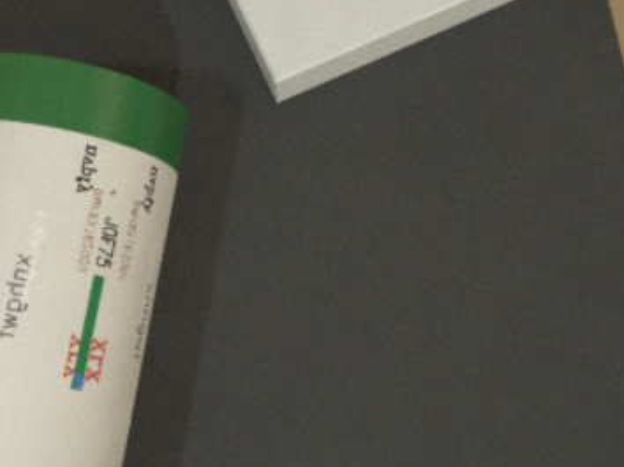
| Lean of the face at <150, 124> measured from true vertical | 35 degrees |
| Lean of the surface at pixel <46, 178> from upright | 79 degrees |
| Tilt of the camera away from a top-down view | 9 degrees |
